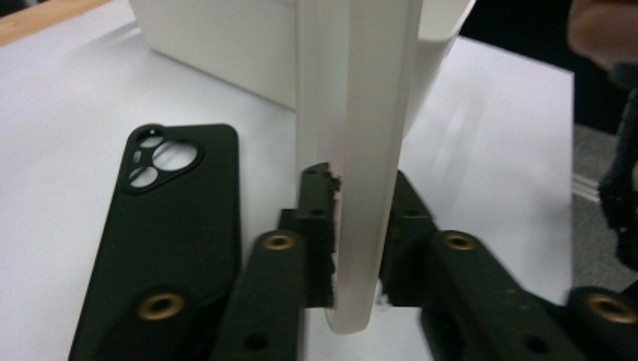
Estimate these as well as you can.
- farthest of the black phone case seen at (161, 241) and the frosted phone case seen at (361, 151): the black phone case
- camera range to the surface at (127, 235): 7.2 in
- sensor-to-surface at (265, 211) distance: 8.4 in
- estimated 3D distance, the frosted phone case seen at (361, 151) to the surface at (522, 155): 10.2 in
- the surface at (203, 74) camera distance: 11.8 in
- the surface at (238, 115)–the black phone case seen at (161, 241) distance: 4.9 in
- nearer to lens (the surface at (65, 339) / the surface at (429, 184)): the surface at (65, 339)
